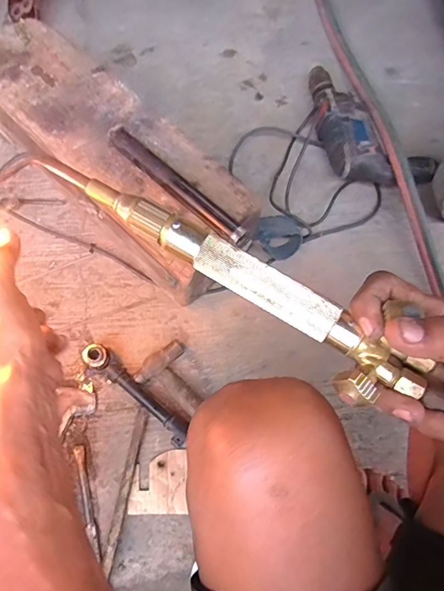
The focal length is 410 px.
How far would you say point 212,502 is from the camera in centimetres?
24.8

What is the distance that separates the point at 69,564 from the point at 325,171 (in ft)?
2.49

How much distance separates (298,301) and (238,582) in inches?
7.25

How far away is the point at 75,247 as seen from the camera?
0.72 metres

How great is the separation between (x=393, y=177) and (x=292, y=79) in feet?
0.98

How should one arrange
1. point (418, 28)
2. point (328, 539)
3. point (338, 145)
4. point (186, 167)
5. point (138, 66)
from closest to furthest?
point (328, 539)
point (186, 167)
point (338, 145)
point (138, 66)
point (418, 28)

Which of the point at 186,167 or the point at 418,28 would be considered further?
the point at 418,28

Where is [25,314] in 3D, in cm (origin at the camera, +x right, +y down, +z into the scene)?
(-15.4, 1.6, 31.7)

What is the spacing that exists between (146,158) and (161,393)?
341mm

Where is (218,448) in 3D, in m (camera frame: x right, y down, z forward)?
(-0.002, 0.097, 0.250)

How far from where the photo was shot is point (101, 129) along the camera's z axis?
0.63 meters

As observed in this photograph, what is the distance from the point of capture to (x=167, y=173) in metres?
0.57

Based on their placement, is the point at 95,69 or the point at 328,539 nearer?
the point at 328,539

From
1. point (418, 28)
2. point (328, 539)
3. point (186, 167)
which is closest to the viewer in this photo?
point (328, 539)

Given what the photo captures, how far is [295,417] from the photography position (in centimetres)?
25.3

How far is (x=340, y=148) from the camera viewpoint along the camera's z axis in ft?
2.50

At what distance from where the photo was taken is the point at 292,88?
876 mm

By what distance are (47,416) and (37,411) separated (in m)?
0.01

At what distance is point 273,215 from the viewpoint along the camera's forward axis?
2.404 feet

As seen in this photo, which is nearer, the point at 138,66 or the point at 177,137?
the point at 177,137

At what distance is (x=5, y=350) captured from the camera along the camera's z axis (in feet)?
0.99

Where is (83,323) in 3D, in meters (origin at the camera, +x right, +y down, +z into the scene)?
(-0.230, 0.049, 0.674)

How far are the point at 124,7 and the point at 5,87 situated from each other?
43.7 centimetres
